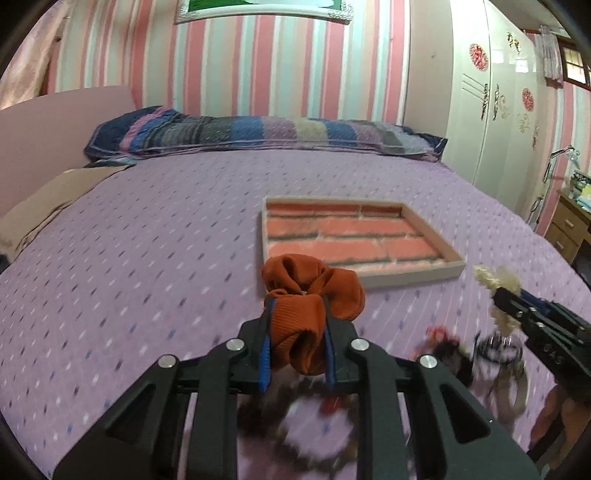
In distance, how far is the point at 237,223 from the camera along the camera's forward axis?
42.2 cm

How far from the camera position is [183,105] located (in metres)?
1.375

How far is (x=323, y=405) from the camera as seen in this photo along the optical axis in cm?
16.2

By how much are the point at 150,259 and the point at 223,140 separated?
0.872 meters

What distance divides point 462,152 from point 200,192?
5.223 feet

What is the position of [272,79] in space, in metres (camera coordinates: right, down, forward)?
(-0.172, -1.200, 1.361)

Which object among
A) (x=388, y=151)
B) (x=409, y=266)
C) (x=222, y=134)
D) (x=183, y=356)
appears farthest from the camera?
(x=388, y=151)

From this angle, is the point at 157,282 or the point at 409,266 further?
the point at 409,266

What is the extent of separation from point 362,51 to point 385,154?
99.7 cm

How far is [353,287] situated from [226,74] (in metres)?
1.813

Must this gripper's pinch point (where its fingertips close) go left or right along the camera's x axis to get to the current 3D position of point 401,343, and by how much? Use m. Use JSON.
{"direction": "right", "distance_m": 0.118}

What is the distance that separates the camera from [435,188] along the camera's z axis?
0.730 metres

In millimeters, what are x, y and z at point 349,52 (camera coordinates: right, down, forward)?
(411, -1460, 1257)

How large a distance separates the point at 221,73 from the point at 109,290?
1.708 m

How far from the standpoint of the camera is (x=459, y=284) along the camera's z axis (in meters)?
0.304

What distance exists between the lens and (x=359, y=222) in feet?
1.492

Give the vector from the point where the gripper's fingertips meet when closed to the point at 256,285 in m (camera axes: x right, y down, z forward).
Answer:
(-0.051, 0.022, 0.161)

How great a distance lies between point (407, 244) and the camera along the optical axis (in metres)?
0.399

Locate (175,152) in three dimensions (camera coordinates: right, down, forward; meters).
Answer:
(-0.609, -0.452, 0.968)

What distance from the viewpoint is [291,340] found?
0.267 ft

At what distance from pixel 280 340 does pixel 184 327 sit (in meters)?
0.191

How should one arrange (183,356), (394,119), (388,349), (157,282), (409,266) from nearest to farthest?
(183,356) < (388,349) < (157,282) < (409,266) < (394,119)

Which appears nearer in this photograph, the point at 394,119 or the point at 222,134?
the point at 222,134

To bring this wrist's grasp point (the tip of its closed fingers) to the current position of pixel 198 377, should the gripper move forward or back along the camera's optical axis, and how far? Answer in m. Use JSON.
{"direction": "back", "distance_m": 0.072}

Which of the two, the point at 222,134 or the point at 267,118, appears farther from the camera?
the point at 267,118

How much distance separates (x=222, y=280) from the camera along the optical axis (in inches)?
11.53

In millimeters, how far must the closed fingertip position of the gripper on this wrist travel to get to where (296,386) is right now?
99
